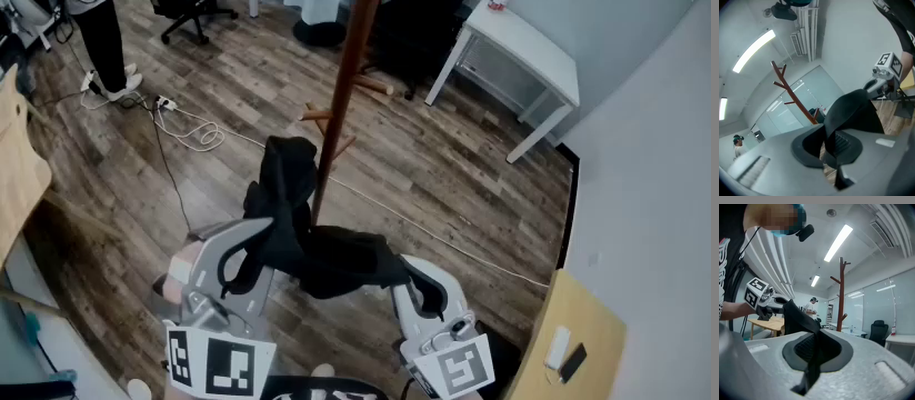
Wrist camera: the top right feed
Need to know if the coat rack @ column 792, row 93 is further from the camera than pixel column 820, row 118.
nope
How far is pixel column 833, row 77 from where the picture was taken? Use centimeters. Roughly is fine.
Depth: 245 cm.
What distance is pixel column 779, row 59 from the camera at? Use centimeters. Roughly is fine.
Its depth is about 188 cm.
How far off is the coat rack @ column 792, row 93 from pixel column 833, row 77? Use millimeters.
They're about 2417 mm apart.
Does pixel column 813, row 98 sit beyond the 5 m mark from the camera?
nope
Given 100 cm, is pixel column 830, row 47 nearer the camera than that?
nope
